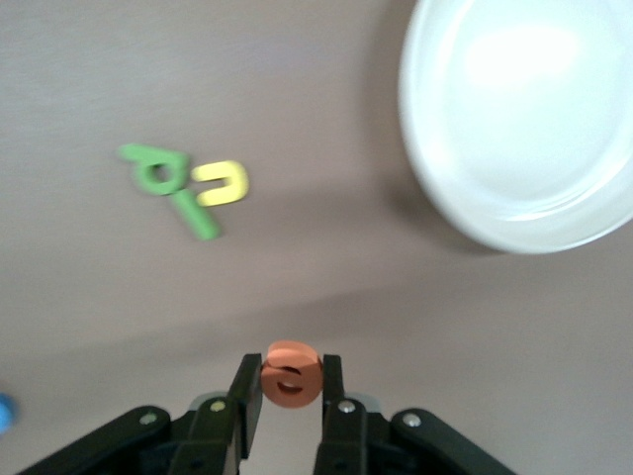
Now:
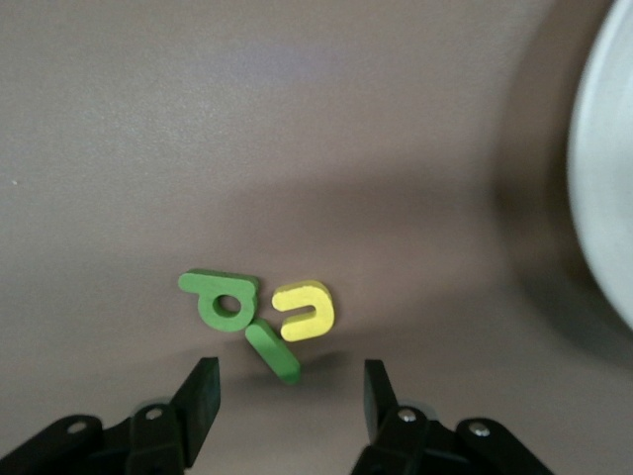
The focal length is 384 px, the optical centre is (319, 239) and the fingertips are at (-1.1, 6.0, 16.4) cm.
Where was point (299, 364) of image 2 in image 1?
[213, 227]
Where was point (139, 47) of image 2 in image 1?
out of view
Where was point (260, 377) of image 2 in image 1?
[181, 236]
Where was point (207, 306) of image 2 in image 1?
[143, 172]
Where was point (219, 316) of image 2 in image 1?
[152, 181]
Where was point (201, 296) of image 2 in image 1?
[139, 163]
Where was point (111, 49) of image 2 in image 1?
out of view
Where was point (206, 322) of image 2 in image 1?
[142, 184]
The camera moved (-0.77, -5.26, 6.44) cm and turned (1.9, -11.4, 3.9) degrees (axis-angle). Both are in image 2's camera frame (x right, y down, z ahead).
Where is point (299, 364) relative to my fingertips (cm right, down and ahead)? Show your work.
In image 1: (213, 227)
Lens distortion: small
Corrected for the turn = (213, 227) rotated by (-1.9, 11.4, -3.9) degrees = (292, 244)
Parallax in y = 244 − 364 = -120 px
Pixels from centre = 244 − 239 = 5 px
Depth = (focal length × move down − pixels from centre × move ahead) ÷ parallax = (384 × (-5.26) − 5 × 6.44) ÷ (-120) = (-2019.84 − 32.2) ÷ (-120) = -2052.04 ÷ (-120) = 17.1 cm
Right of the camera = (x − centre x) × depth ÷ focal length = (299 − 319) × 17.1 ÷ 384 = -0.9 cm
Down from the camera = (y − centre y) × depth ÷ focal length = (364 − 239) × 17.1 ÷ 384 = 5.6 cm
Offset = (right, down, depth) − fingertips = (-0.9, 5.6, 17.1) − (-1.1, 6.0, 16.4) = (0.2, -0.4, 0.7) cm
Is that point where the fingertips would close? maybe
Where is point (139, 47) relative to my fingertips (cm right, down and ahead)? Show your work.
In image 1: out of view, so can't triangulate
Depth ≈ 14.8 cm
Right of the camera = (x − centre x) × depth ÷ focal length = (139 − 319) × 14.8 ÷ 384 = -6.9 cm
Down from the camera = (y − centre y) × depth ÷ focal length = (47 − 239) × 14.8 ÷ 384 = -7.4 cm
Offset = (right, down, depth) − fingertips = (-6.9, -7.4, 14.8) − (-1.1, 6.0, 16.4) = (-5.8, -13.4, -1.6) cm
Is that point where the fingertips would close? no
